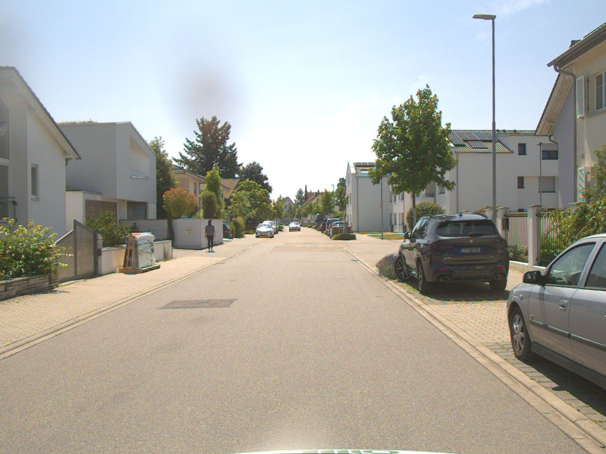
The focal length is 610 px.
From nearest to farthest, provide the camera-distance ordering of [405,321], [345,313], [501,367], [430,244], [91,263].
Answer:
[501,367]
[405,321]
[345,313]
[430,244]
[91,263]

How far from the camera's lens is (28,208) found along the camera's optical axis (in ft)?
73.9

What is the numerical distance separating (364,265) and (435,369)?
56.5ft

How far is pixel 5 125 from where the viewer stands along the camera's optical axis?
73.9 feet

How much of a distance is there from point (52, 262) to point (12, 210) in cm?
956

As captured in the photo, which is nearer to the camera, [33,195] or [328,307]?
[328,307]

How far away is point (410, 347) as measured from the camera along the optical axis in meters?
7.73

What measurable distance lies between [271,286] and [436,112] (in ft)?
23.4

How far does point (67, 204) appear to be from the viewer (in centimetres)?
3120

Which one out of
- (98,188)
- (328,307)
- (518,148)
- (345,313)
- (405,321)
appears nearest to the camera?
(405,321)

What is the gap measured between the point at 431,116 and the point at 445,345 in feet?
35.4

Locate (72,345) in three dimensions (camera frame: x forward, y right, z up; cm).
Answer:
(828, -308, -151)

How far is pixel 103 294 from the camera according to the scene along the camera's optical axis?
46.7 feet

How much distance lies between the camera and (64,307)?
1194 cm

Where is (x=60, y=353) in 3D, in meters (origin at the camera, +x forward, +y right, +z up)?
(7.73, -3.03, -1.50)

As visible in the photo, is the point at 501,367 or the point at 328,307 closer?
the point at 501,367

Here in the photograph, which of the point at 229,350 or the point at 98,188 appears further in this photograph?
the point at 98,188

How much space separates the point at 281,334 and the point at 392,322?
208 cm

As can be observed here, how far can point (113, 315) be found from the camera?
36.8 feet

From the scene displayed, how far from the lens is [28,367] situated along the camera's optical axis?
710 cm

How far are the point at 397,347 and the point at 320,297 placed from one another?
215 inches

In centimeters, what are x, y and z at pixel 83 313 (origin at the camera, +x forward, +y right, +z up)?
(1123, -399, -149)

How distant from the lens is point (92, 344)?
8.33 meters
